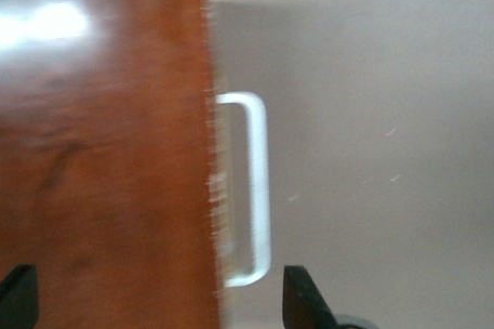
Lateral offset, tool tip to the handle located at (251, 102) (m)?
right by 0.086 m
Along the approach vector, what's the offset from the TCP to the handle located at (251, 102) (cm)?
33.1 cm
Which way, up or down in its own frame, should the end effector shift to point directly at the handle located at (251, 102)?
up
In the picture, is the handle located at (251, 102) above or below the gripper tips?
above
